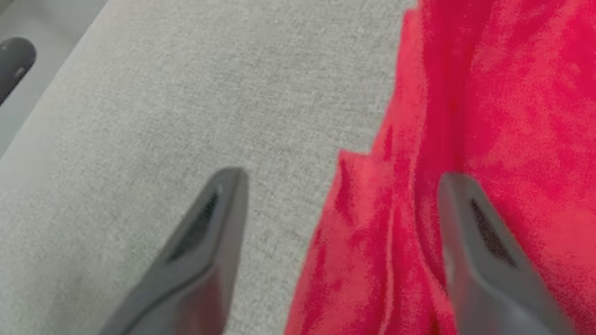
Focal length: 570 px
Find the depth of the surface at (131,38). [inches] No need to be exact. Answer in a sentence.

The surface at (131,38) lies at roughly 14 inches from the camera.

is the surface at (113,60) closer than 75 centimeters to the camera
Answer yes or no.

Yes.

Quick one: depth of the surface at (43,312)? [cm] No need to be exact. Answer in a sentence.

The depth of the surface at (43,312) is 27 centimeters.

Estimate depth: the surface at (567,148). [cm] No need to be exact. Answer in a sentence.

Relative to the camera, the surface at (567,148) sits at a depth of 12 centimeters.

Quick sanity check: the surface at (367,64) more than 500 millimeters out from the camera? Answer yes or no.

No.

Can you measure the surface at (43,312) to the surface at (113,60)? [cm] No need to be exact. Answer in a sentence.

The direct distance between the surface at (43,312) and the surface at (113,60) works out to 15 centimeters.

